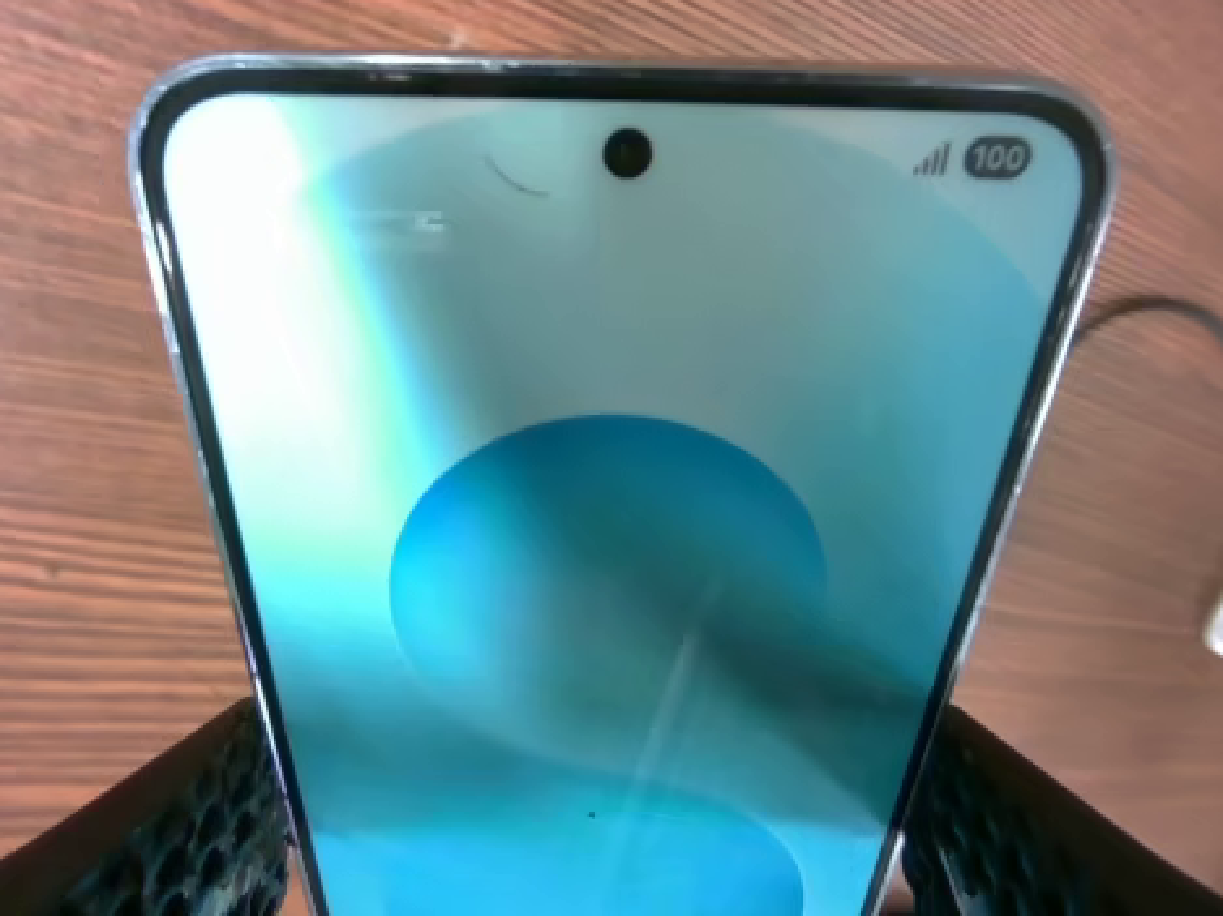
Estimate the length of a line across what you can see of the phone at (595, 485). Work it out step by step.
Real size ≈ 6.8 cm
Edge pixels: (207, 485), (1018, 485)
Size in the image = 1018 - 207 = 811 px
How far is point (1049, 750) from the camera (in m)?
0.460
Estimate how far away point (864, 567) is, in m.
0.074
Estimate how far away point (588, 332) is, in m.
0.064
